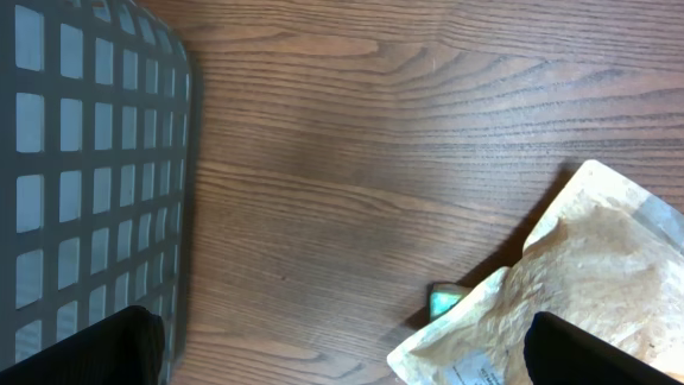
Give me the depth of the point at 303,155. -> It's 34.1 cm away.
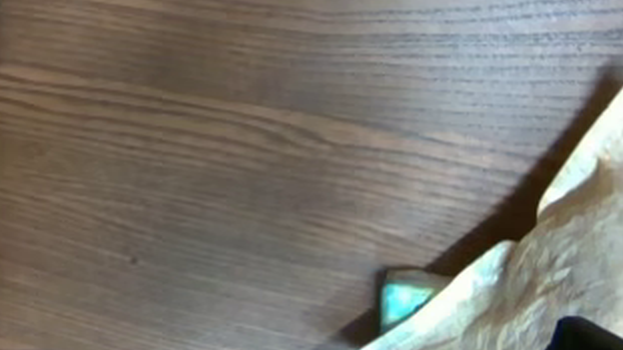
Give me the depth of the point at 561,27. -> It's 31.8 cm away.
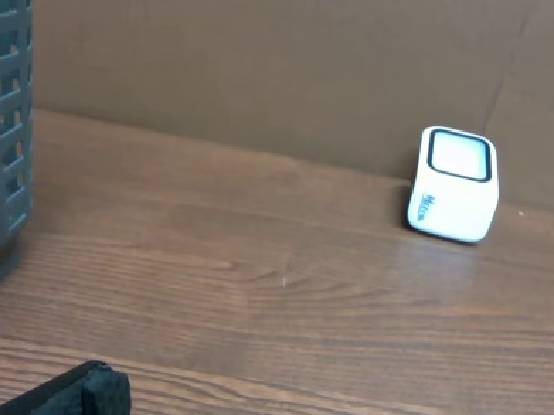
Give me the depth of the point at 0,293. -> It's 34.7 cm away.
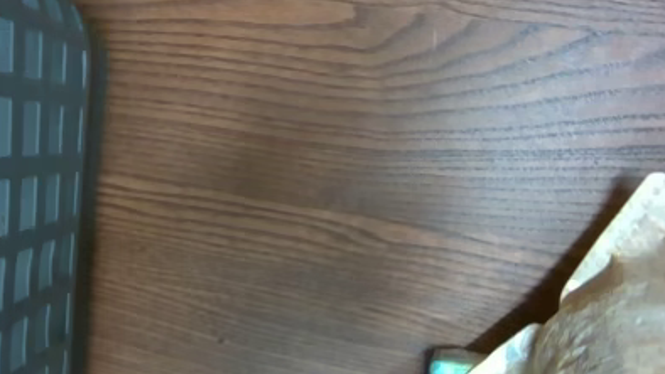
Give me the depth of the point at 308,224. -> It's 33.8 cm away.
